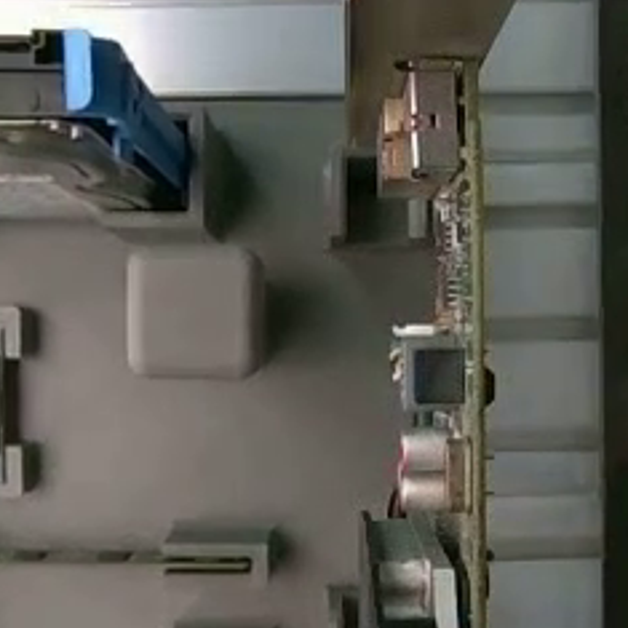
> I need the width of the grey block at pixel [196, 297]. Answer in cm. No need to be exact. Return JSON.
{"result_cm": 3}
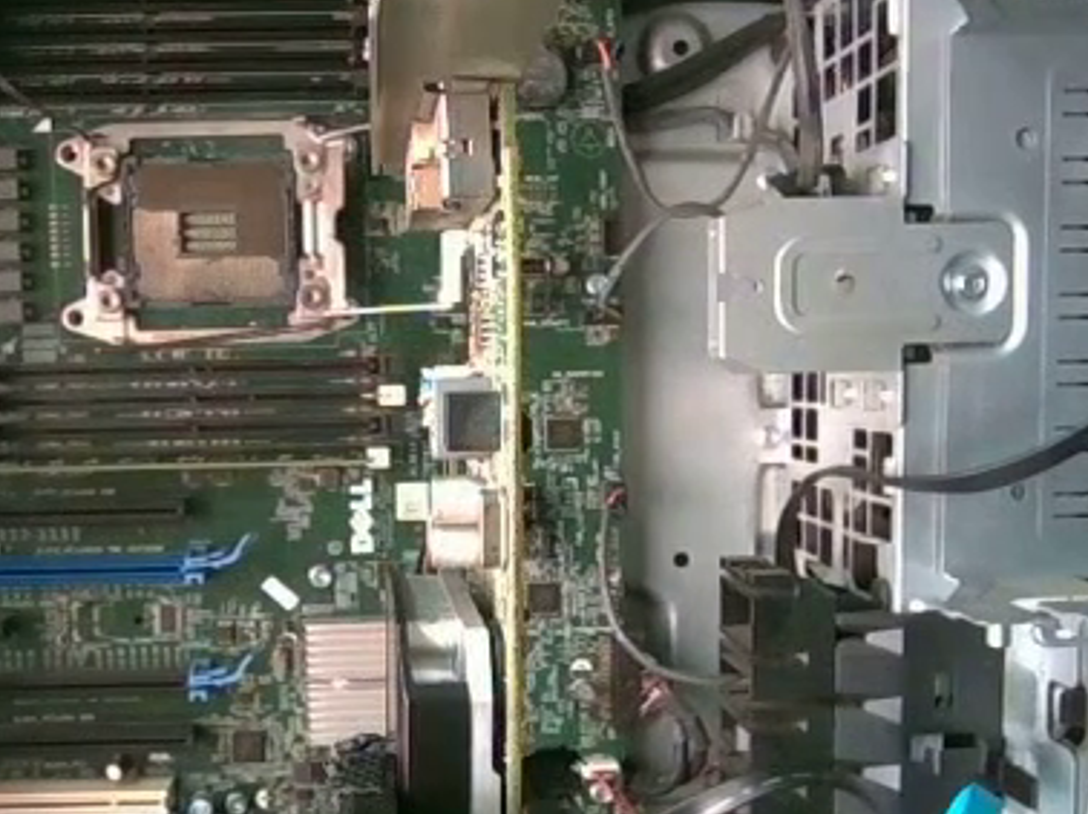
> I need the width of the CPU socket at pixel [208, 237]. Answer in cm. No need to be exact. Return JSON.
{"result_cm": 9}
